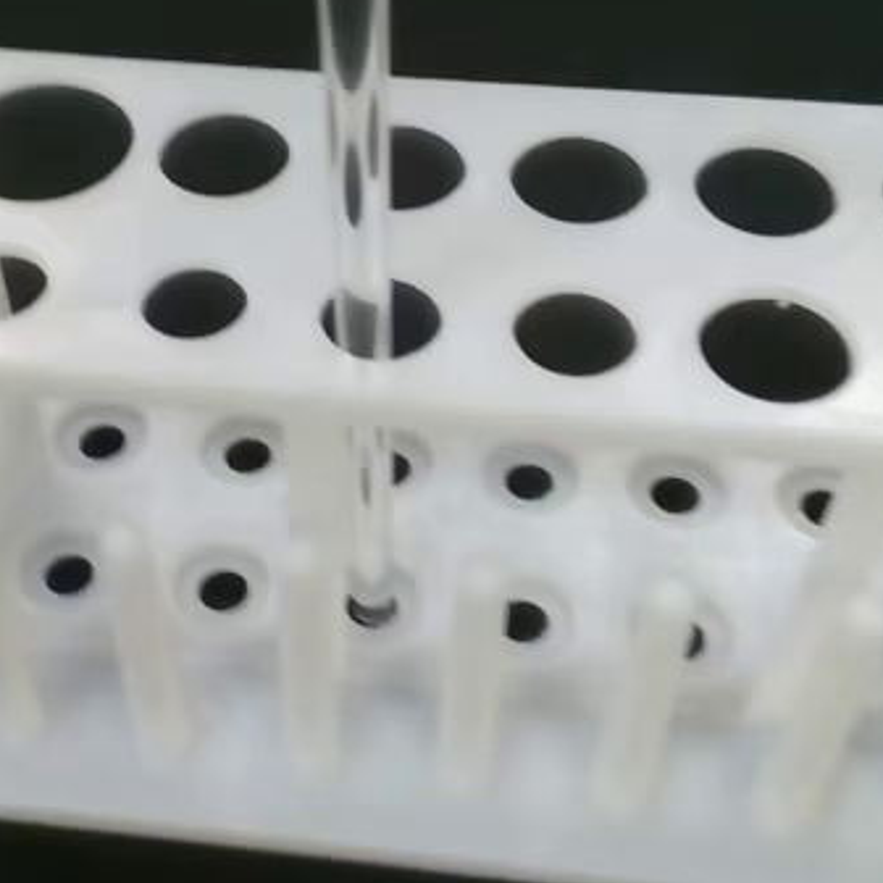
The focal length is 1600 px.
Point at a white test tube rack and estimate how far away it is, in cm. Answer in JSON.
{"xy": [734, 411], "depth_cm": 22.4}
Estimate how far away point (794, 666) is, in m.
0.26
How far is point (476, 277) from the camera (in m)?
0.24
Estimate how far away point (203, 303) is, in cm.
25.3
